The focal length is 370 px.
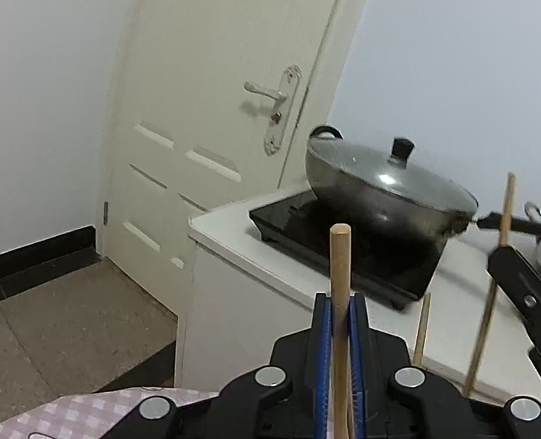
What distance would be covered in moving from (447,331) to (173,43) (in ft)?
3.860

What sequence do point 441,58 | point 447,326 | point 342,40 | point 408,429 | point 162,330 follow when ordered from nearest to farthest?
point 408,429
point 447,326
point 441,58
point 342,40
point 162,330

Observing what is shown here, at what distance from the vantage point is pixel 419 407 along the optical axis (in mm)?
67

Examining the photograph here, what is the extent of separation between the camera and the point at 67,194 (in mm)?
1461

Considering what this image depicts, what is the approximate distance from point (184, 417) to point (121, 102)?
149.7cm

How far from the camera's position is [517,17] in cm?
60.2

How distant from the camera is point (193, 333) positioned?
2.023 ft

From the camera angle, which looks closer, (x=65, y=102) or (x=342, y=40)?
(x=342, y=40)

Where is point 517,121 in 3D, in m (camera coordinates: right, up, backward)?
(0.528, 0.217, -0.664)

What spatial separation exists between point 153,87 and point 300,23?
611 millimetres

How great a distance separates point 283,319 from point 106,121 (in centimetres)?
129.5

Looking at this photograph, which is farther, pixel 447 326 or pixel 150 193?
pixel 150 193

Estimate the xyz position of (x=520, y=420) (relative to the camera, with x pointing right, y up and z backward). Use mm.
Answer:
(47, -41, -54)

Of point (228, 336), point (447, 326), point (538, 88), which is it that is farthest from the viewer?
point (538, 88)

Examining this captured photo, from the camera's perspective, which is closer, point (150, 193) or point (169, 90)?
point (169, 90)

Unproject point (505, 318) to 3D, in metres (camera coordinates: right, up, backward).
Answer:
(0.380, -0.169, -0.513)

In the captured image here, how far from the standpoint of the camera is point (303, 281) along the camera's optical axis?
0.501 meters

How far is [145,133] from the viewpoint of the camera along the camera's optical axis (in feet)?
4.310

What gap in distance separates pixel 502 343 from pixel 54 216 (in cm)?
164.1

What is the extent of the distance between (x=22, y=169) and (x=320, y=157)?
1.257 m

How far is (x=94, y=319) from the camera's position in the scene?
1.287 metres

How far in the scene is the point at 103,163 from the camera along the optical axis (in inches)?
59.34

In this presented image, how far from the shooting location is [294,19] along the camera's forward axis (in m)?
0.899
